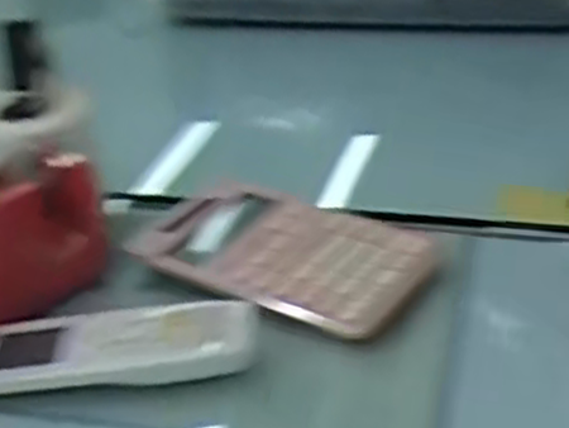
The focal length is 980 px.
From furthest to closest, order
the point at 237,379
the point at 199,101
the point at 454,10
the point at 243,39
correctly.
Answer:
the point at 199,101 > the point at 243,39 > the point at 454,10 > the point at 237,379

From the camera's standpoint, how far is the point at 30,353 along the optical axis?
21.57 inches

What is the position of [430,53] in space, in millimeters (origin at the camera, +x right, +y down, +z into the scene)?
(150, -164, 1007)

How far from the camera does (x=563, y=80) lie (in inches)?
40.29

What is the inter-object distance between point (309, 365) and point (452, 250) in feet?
0.429

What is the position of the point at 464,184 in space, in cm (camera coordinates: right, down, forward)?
(22.5, -3.7, 121.9)

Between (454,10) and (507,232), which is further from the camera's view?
(454,10)

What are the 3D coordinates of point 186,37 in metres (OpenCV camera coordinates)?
(-0.112, -0.202, 1.128)

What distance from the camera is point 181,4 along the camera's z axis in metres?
1.085

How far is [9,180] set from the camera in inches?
22.73

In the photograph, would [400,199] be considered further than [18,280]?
Yes

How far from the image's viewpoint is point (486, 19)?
3.114 feet

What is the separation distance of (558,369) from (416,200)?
751mm

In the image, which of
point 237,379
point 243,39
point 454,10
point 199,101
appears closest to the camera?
point 237,379

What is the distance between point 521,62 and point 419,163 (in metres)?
0.227

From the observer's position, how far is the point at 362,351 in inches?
21.04

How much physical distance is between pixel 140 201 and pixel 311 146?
1.690ft

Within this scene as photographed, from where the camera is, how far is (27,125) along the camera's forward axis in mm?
623

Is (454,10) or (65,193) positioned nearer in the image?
(65,193)

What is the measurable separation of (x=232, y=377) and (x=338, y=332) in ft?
0.225

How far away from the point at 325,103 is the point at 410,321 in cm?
59.8

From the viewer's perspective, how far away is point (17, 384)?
1.697 feet

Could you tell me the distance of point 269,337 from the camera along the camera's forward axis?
537mm
